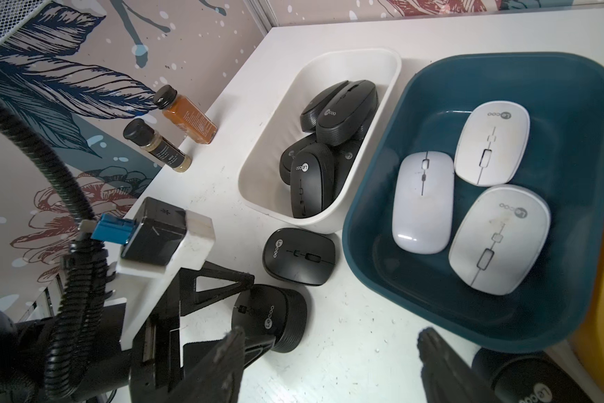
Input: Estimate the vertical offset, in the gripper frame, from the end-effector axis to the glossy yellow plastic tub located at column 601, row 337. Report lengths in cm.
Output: Down 2.8 centimetres
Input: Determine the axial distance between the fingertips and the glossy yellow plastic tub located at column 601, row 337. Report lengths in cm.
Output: 2.3 centimetres
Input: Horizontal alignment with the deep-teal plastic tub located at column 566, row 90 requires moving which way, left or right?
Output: Right
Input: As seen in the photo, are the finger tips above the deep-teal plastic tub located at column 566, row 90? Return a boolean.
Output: False
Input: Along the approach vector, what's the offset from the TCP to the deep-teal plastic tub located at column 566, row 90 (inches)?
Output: 6.6 inches
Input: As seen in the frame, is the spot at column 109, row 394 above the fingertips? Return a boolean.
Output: False
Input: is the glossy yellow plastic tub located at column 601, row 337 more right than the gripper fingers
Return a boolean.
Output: True
